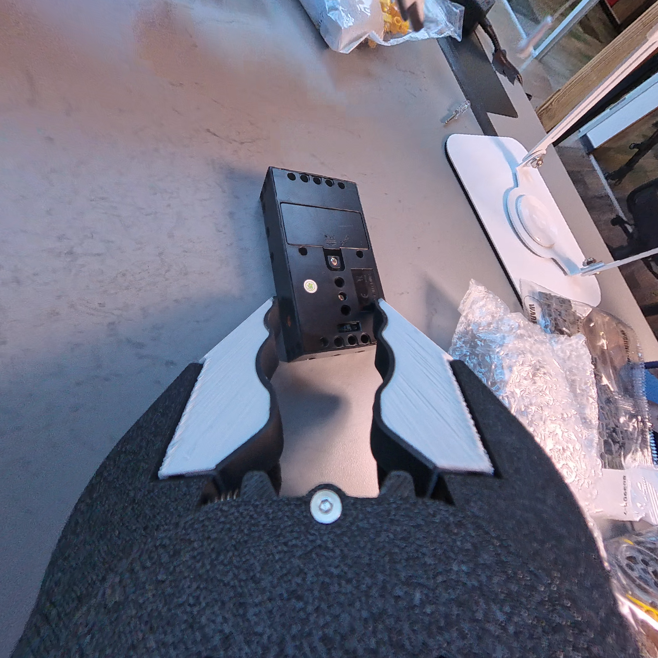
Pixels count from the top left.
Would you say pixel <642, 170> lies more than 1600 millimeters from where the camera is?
yes
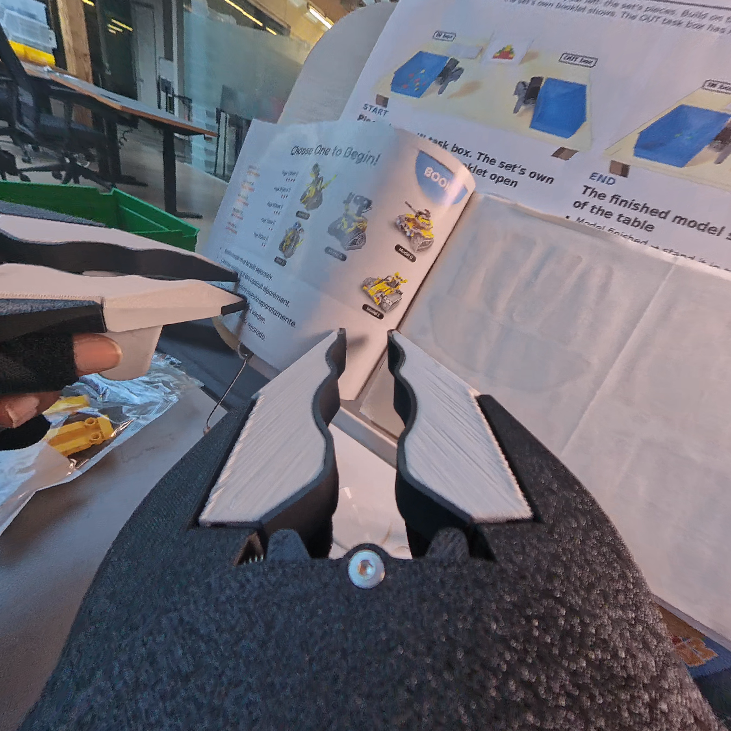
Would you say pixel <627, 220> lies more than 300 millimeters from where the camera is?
no
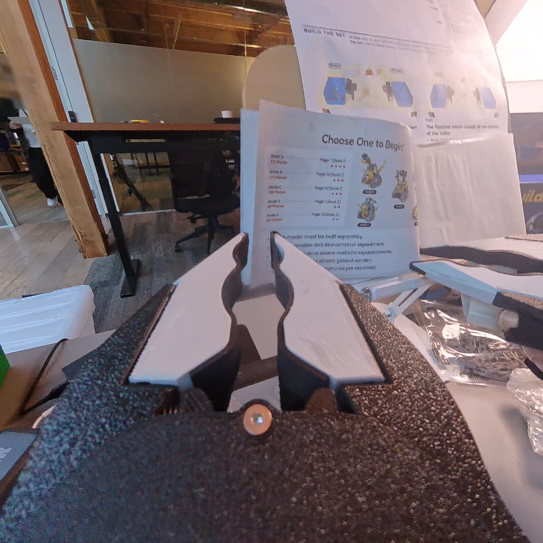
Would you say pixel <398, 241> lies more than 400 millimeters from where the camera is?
no
